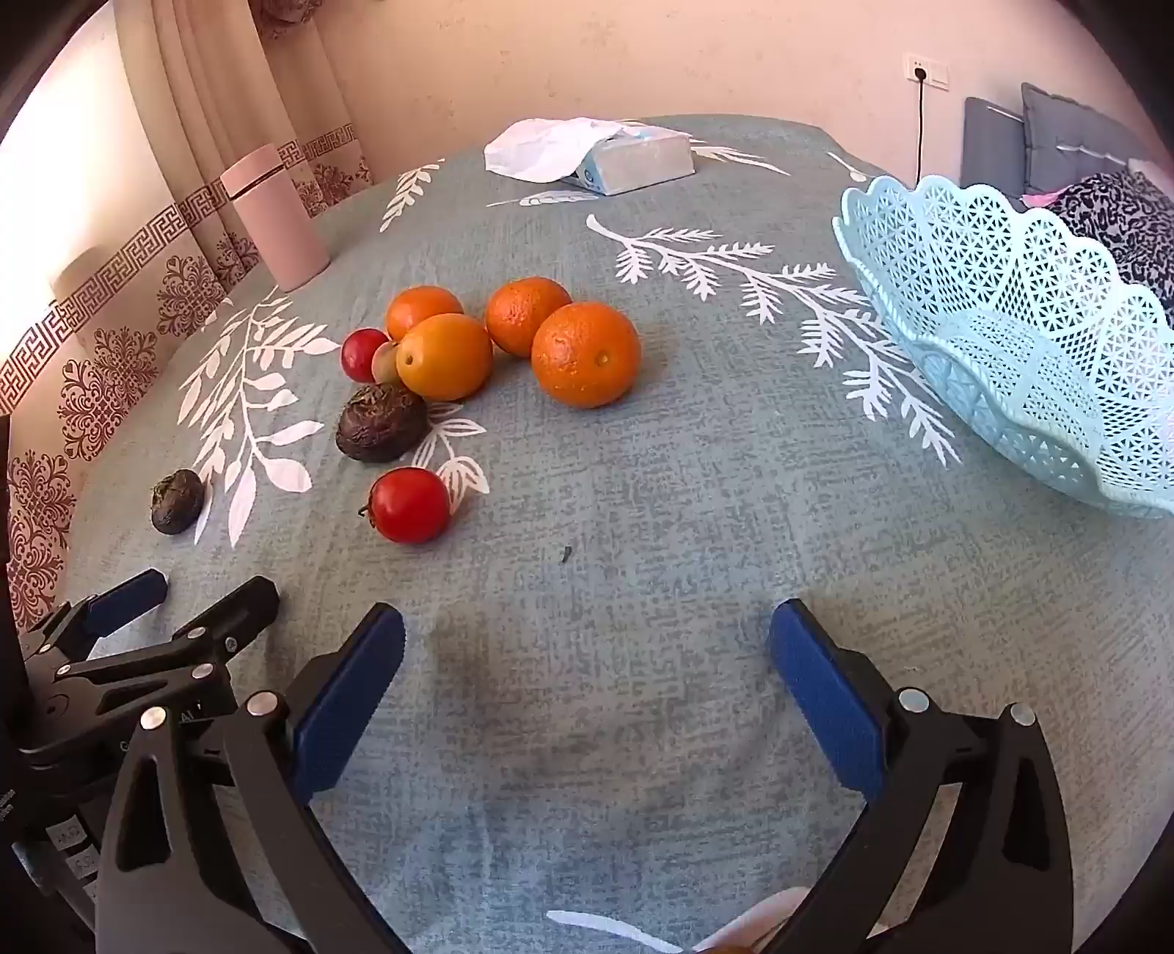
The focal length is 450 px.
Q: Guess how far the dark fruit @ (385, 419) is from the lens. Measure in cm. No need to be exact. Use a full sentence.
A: From the lens, the dark fruit @ (385, 419) is about 17 cm away.
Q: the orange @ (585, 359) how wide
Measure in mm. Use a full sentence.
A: Edge to edge, the orange @ (585, 359) spans 39 mm.
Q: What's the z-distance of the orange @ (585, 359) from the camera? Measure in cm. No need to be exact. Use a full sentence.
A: The range from the camera to the orange @ (585, 359) is 15 cm.
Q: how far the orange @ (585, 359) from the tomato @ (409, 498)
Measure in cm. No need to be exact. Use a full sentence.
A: The vector from the orange @ (585, 359) to the tomato @ (409, 498) has a length of 7 cm.
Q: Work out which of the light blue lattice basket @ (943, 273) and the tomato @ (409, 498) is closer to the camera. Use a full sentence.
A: Of the light blue lattice basket @ (943, 273) and the tomato @ (409, 498), the lower depth value goes to the tomato.
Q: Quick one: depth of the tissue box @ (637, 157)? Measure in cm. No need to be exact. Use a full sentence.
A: The tissue box @ (637, 157) sits 29 cm from the camera.
